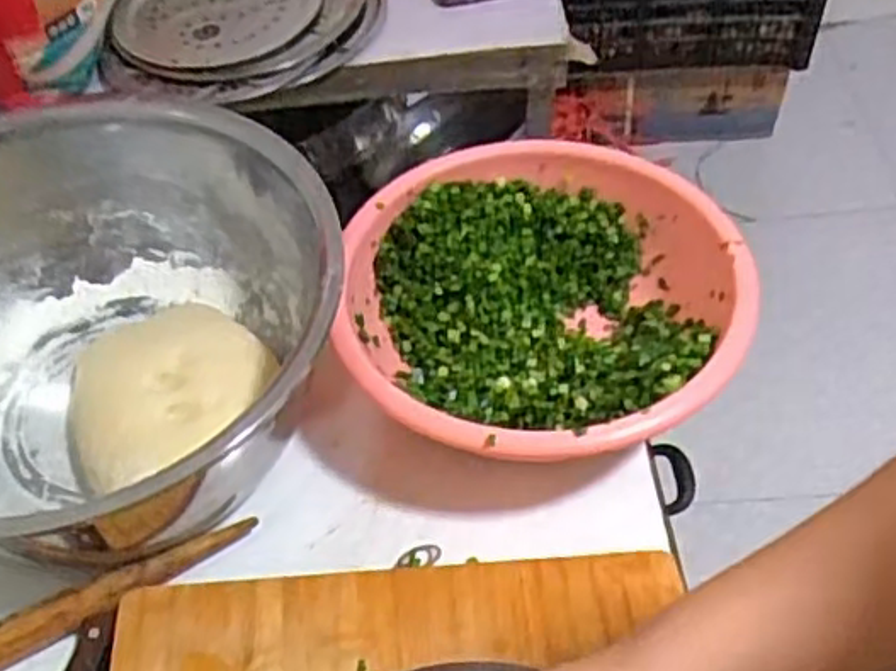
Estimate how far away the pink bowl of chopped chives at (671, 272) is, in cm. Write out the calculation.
Edges: (339, 300), (761, 300)
Real size ≈ 31.3 cm
Size in pixels = 761 − 339 = 422 px
Focal length ≈ 960 px
Depth = focal length × real size ÷ size in pixels = 960 × 31.3 ÷ 422 = 71.2 cm
